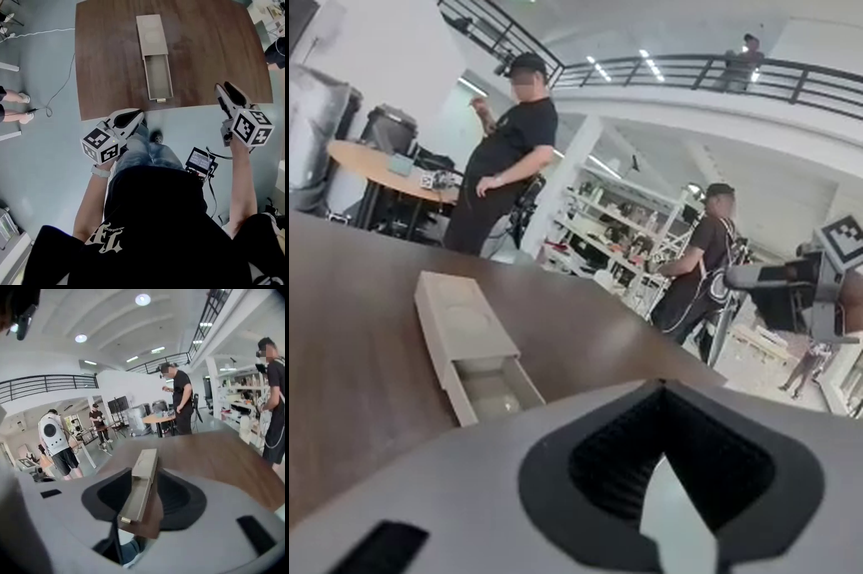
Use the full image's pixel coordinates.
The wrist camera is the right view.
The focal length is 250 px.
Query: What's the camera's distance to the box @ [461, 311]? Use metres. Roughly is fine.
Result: 0.47 metres.
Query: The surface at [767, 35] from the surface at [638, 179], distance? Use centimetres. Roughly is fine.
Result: 386 centimetres.
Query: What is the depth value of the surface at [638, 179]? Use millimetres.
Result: 4871 millimetres.
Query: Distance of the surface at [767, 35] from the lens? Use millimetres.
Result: 2256 millimetres.
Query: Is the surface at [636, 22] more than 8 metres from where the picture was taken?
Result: No.
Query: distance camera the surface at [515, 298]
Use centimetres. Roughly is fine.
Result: 76 centimetres.
